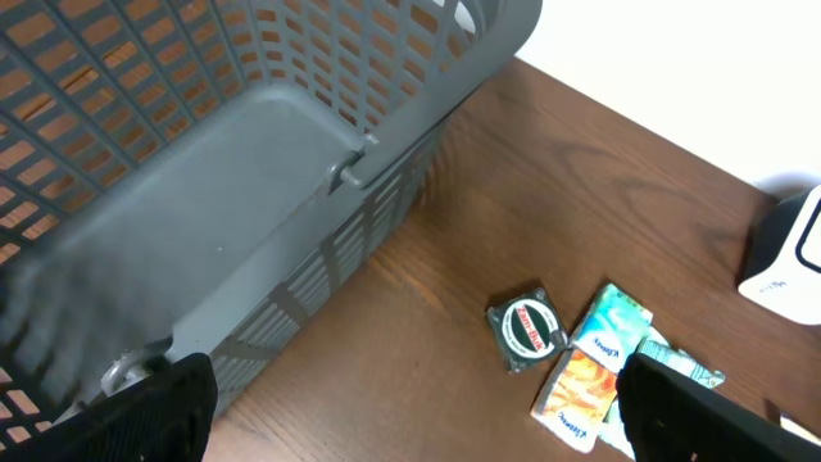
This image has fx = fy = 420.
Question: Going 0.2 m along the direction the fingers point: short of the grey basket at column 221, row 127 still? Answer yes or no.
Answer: Yes

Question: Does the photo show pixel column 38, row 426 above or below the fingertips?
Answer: In the photo, pixel column 38, row 426 is below the fingertips.

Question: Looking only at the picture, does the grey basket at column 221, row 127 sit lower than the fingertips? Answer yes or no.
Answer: No.

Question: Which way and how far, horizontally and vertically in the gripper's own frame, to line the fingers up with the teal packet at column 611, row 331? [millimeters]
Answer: Shift 190 mm to the right and 190 mm down.

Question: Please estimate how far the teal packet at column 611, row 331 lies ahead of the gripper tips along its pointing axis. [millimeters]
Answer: Something like 246 mm.

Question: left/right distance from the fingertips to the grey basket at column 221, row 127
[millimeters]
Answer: From here, 209 mm to the left.

